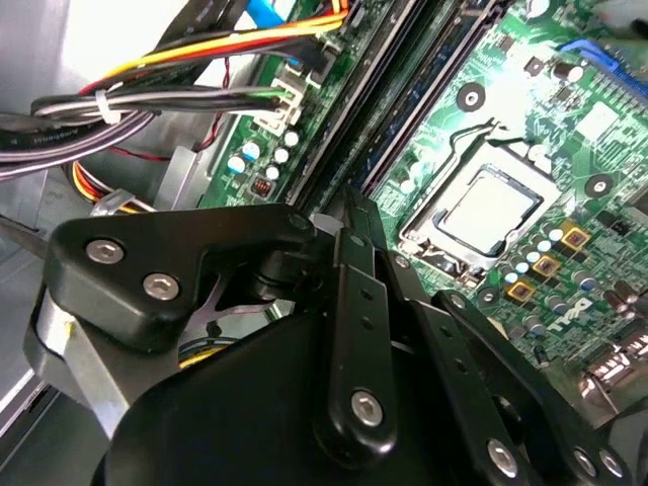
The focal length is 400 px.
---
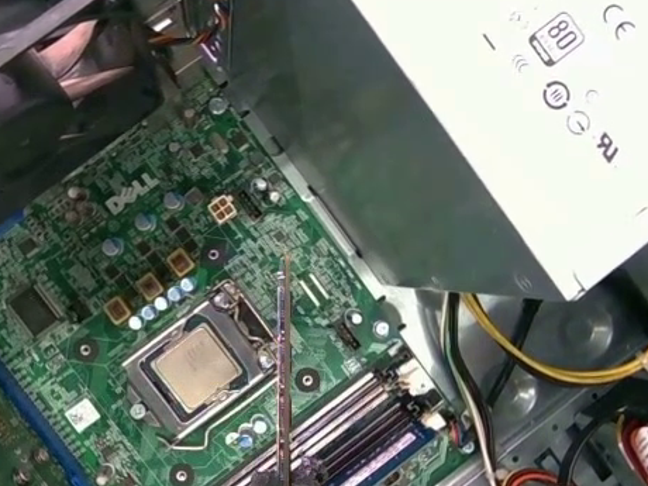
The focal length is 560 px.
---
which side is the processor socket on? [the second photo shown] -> left
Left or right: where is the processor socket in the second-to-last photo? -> right
